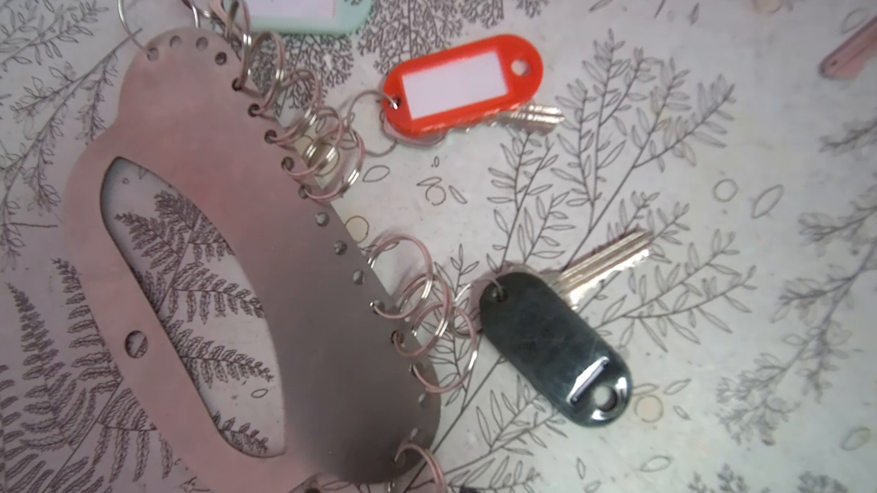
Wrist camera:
[request] Give me the depth of the black-tagged key near (536, 330). I need it in centimetres.
[reply] ~10.5 centimeters
[request] How long is the red-tagged key near (452, 88), measured along its longest visible side? I need it in centimetres.
[reply] ~4.9 centimeters
[request] Determine the distance from the red-tagged key near (452, 88) to the black-tagged key near (536, 330). I need it in centimetres.
[reply] ~7.2 centimeters
[request] How long is the black-tagged key near (536, 330)? I need it in centimetres.
[reply] ~4.9 centimeters
[request] Depth to the red-tagged key near (452, 88), please. I need it in centimetres.
[reply] ~11.7 centimeters
[request] For a two-finger grasp, how wide is the red-tagged key near (452, 88)? I need it in centimetres.
[reply] ~2.4 centimeters
[request] Is the black-tagged key near (536, 330) small enough across to fit a 4 centimeters opening? Answer yes or no.
[reply] Yes
